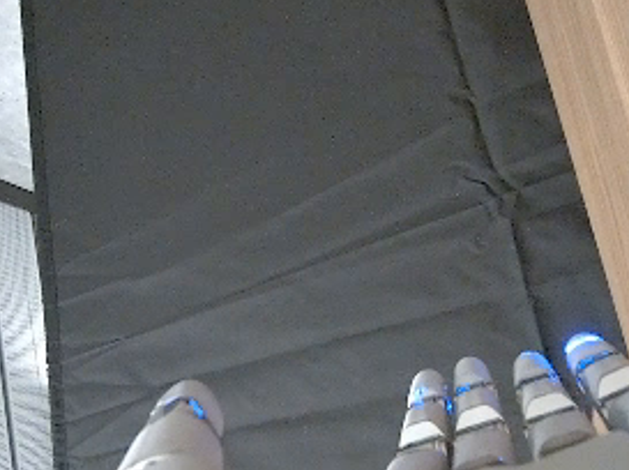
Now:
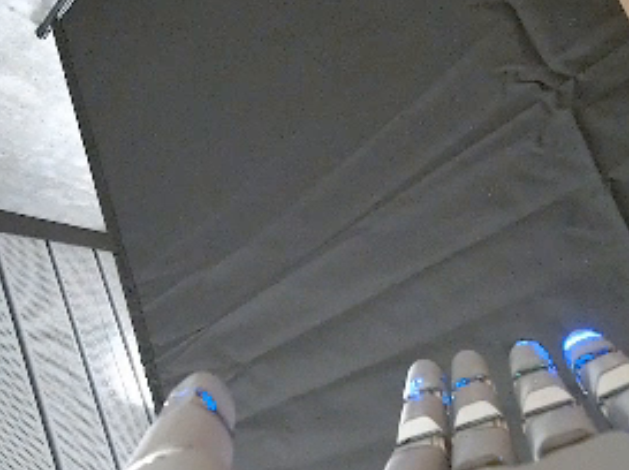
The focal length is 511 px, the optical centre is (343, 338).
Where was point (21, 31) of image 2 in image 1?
out of view
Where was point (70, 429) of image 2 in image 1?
out of view
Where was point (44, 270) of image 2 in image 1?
out of view
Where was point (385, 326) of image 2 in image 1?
[302, 383]
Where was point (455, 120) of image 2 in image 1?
[402, 199]
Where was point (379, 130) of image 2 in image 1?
[329, 187]
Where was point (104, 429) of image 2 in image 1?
[5, 409]
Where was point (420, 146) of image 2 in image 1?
[366, 214]
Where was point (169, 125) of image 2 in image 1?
[122, 122]
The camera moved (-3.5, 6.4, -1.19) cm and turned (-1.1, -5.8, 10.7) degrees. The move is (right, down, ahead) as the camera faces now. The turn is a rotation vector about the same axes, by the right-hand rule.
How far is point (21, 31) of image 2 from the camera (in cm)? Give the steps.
Same point in image 1: out of view, so can't triangulate
Depth ≈ 114.4 cm
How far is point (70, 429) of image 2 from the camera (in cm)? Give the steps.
Same point in image 1: out of view, so can't triangulate
Depth ≈ 159.3 cm
